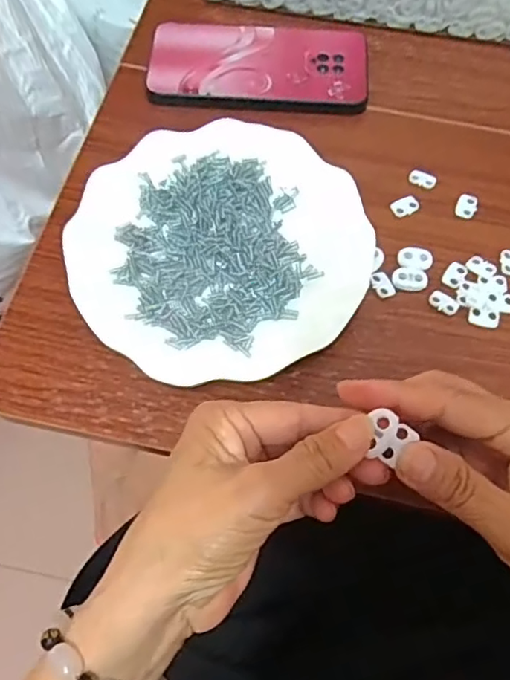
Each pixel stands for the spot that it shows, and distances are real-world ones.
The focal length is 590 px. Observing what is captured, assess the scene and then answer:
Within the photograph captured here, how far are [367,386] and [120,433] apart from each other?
15.3 centimetres

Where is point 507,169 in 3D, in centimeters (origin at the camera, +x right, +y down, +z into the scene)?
(18.1, -12.2, 42.1)

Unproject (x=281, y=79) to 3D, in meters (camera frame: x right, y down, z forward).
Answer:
(0.020, -0.194, 0.443)

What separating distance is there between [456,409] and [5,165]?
24.27 inches

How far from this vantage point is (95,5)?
2.500ft

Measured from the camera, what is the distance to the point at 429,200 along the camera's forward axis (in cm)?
41.0

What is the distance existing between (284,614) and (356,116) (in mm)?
378

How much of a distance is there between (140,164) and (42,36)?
415 mm

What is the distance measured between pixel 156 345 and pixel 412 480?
169 millimetres

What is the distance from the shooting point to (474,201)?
40.5 cm

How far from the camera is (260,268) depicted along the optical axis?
371 mm

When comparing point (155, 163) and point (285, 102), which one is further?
point (285, 102)

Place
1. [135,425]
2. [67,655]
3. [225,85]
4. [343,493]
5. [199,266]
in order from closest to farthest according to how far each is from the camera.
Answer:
[67,655], [343,493], [135,425], [199,266], [225,85]

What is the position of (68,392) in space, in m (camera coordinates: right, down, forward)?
(-0.112, 0.032, 0.352)

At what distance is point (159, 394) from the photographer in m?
0.35

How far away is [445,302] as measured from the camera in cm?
37.1

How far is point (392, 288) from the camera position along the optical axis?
0.38m

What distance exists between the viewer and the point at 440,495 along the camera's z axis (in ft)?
0.79

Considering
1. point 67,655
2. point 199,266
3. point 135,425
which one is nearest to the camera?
point 67,655

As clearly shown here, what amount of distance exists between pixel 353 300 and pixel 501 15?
0.28 meters

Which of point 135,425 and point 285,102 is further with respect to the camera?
point 285,102

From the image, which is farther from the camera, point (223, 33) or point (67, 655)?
point (223, 33)

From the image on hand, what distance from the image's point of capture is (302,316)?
14.06 inches
